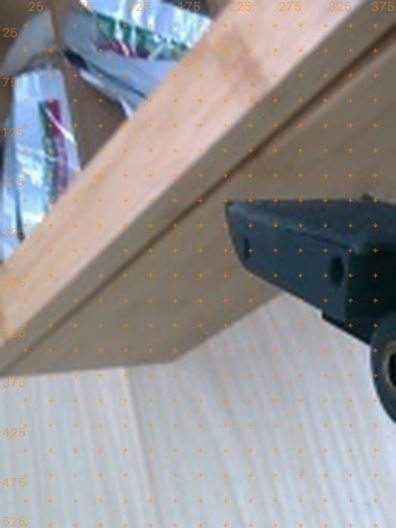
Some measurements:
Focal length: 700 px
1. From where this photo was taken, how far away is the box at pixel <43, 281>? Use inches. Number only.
8.0
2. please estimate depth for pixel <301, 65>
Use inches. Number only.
4.8
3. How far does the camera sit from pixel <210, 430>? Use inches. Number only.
11.1
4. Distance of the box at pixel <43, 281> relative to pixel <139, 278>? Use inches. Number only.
1.1
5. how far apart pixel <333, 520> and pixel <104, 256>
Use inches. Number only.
4.7
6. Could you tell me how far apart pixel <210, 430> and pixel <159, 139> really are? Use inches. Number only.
6.1
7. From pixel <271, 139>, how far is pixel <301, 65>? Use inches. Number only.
1.1
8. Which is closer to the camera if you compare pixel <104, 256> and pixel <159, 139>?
pixel <159, 139>
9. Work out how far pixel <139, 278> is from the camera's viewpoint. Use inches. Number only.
8.0
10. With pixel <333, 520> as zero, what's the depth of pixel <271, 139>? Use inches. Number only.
-3.4
